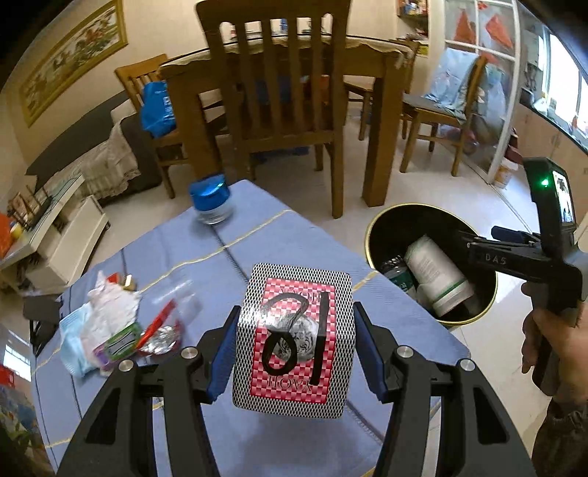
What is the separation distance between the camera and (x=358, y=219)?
39.08 inches

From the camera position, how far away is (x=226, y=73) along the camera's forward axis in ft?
1.584

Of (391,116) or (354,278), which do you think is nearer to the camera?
(354,278)

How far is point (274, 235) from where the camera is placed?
30.6 centimetres

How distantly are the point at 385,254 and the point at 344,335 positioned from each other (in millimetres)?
353

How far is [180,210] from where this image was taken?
44.85 inches

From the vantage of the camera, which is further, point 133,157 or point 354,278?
point 133,157

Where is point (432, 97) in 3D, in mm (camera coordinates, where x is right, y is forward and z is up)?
(975, 1095, 1114)

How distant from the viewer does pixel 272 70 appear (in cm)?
49.0

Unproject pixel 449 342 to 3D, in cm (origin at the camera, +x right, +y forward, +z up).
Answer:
(16.4, 18.5, -9.4)

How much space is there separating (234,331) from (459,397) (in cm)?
9.8

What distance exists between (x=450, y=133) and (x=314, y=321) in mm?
1784

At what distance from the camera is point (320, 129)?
0.678 meters

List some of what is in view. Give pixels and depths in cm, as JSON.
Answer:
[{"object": "bin", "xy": [375, 235], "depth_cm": 36.6}]

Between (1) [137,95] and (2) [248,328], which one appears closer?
(2) [248,328]

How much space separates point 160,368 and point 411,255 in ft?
1.403

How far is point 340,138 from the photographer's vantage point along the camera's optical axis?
0.717m

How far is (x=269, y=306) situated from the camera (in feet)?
0.353
